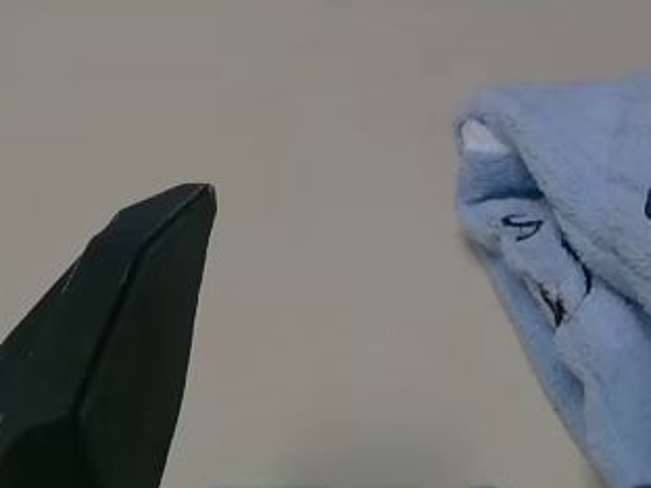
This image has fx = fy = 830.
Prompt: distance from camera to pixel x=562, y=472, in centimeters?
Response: 19.8 centimeters

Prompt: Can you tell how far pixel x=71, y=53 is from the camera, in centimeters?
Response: 39.0 centimeters

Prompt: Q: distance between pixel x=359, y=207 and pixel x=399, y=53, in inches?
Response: 4.8 inches

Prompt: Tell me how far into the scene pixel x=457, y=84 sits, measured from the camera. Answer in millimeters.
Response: 347 millimeters

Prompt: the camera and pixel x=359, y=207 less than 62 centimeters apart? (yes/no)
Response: yes

